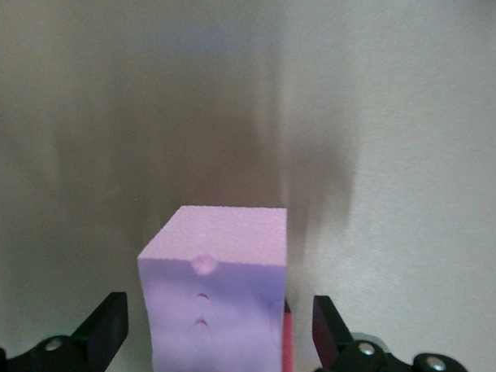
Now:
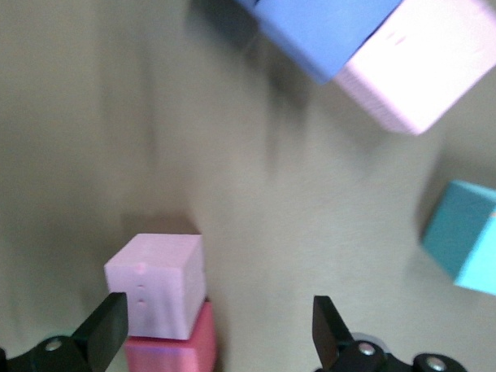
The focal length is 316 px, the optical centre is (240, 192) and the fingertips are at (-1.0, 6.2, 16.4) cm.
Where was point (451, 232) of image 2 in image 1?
out of view
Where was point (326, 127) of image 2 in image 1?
out of view
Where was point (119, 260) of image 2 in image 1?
[160, 247]
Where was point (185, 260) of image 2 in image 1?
[284, 250]
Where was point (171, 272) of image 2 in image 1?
[264, 271]
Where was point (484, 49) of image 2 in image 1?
out of view
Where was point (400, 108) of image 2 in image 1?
out of view
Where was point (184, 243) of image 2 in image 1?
[267, 221]
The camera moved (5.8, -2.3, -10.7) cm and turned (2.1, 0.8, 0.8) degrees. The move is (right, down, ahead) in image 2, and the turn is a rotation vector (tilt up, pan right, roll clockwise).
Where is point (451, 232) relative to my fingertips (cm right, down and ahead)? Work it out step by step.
Same point in image 1: out of view, so can't triangulate
Depth: about 21.9 cm
Right of the camera: about 14.8 cm
Down from the camera: about 2.8 cm
From the fingertips = (right, down, depth) - fingertips = (14.8, 2.8, 21.9) - (-1.0, 6.2, 16.4) = (15.8, -3.4, 5.5) cm
Between the fingers? no
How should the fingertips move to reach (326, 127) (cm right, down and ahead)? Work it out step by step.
Same point in image 1: out of view, so can't triangulate
Depth: about 24.1 cm
Right of the camera = (x - centre x) * depth / focal length = (326 - 240) * 24.1 / 316 = 6.6 cm
Down from the camera = (y - centre y) * depth / focal length = (127 - 192) * 24.1 / 316 = -5.0 cm
From the fingertips = (right, down, depth) - fingertips = (6.6, -5.0, 24.1) - (-1.0, 6.2, 16.4) = (7.6, -11.2, 7.7) cm
Between the fingers? no
